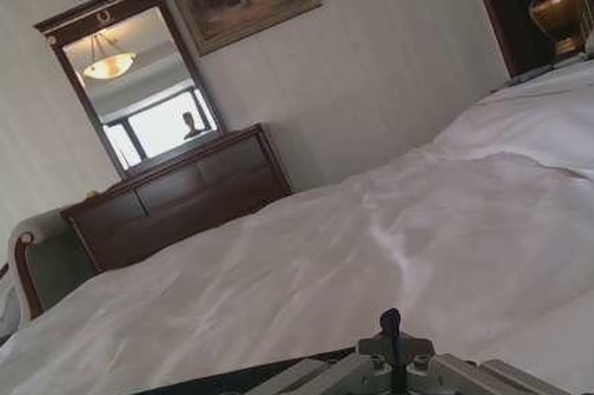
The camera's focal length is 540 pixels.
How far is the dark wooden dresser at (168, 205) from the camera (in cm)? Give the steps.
Physical size ≈ 113.6 cm
Opposite edges: (83, 244), (275, 157)
Size in pixels = √((275 − 83)² + (244 − 157)²) = 211 px
Distance from the camera = focal length × physical size / size in pixels = 540 × 113.6 / 211 = 290.7 cm
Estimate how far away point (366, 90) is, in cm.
340.9
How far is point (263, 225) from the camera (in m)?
1.250
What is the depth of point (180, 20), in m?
3.191
